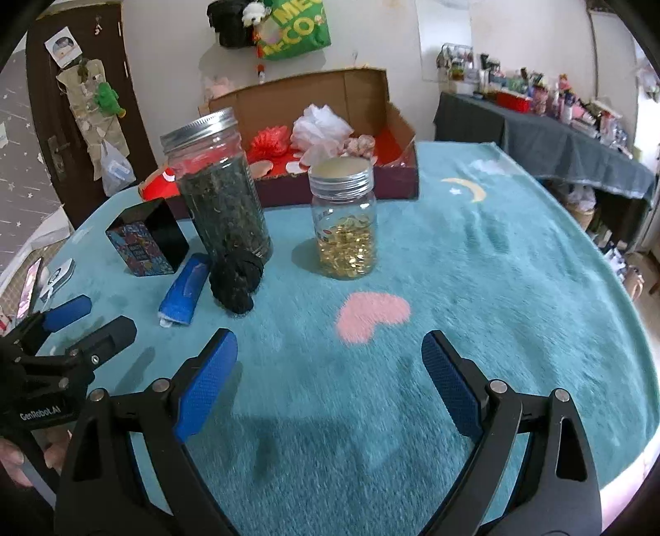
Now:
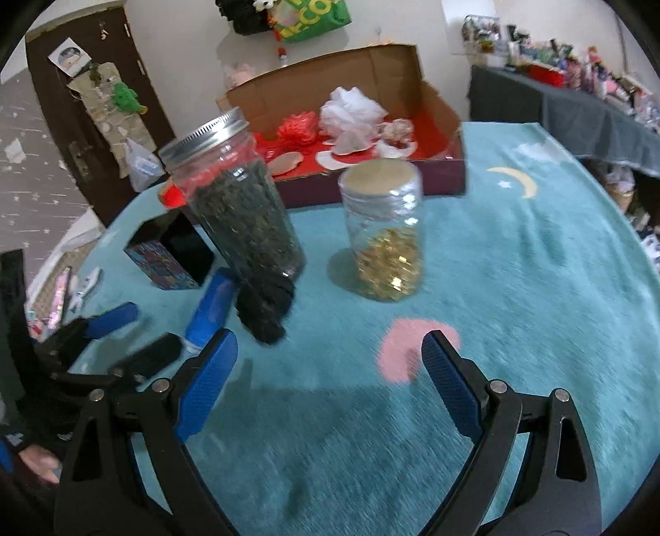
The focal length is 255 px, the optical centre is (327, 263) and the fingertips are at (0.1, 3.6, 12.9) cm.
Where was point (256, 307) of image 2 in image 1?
[230, 276]
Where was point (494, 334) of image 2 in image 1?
[441, 304]
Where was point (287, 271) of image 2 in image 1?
[257, 253]
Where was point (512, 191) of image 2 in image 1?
[461, 197]
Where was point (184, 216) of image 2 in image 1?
[166, 204]
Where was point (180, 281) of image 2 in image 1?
[156, 266]
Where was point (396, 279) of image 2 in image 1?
[353, 259]
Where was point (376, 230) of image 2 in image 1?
[337, 219]
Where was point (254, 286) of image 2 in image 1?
[229, 260]
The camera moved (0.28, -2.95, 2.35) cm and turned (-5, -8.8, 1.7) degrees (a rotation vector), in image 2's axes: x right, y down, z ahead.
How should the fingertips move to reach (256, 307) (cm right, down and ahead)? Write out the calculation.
Match in image 1: (230, 276)
Lens distortion: small
Without the rotation = (230, 276) rotated by (5, 8.8, -1.7) degrees = (273, 256)
Shift in y = 256 − 307 = -51 px
Pixels from centre = 256 − 263 = -7 px
Depth = (focal length × move down − pixels from centre × move ahead) ÷ shift = (255 × (-2.95) − (-7) × 2.35) ÷ (-51) = (-752.25 − (-16.45)) ÷ (-51) = -735.8 ÷ (-51) = 14.4 cm
Right of the camera ≈ -4.2 cm
Down from the camera ≈ 2.6 cm
From the fingertips = (right, down, depth) − fingertips = (-4.2, 2.6, 14.4) − (0.1, 3.6, 12.9) = (-4.3, -1.0, 1.5) cm
If I closed now, would that point be between the fingertips? no
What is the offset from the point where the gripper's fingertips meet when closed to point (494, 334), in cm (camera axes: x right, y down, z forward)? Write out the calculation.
Match in image 1: (441, 304)
Lens distortion: too large to triangulate
Depth by eye ≈ 11.9 cm
Right of the camera ≈ 9.5 cm
Down from the camera ≈ 4.1 cm
From the fingertips = (right, down, depth) − fingertips = (9.5, 4.1, 11.9) − (0.1, 3.6, 12.9) = (9.4, 0.5, -1.0) cm
If I closed now, would that point be between the fingertips? no
